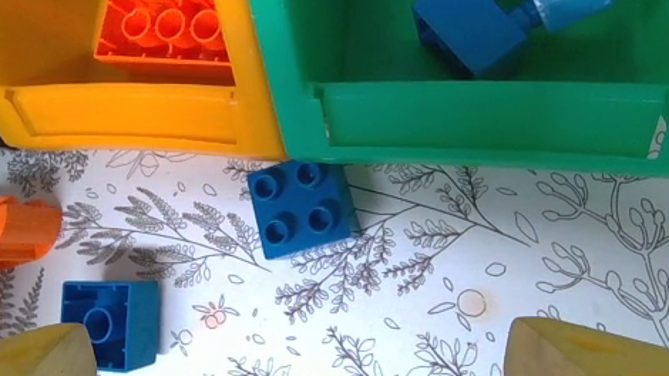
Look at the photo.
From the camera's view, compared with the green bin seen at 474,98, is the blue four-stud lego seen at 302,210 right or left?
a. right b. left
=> b
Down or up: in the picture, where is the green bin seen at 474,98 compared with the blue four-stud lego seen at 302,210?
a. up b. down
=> a
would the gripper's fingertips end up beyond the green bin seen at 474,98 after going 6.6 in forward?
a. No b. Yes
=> b
